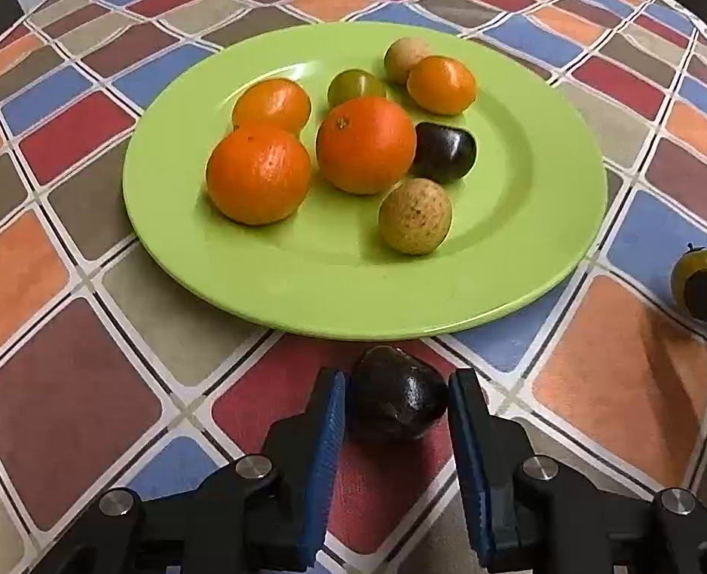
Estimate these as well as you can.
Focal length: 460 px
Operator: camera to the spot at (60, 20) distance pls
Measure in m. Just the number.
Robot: 0.354
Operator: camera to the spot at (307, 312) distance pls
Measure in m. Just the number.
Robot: 0.142
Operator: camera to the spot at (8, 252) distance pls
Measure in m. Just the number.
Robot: 0.179
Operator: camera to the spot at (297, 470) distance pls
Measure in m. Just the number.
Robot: 0.081
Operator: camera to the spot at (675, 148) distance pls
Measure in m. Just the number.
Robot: 0.234
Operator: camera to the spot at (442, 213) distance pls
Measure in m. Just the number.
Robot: 0.157
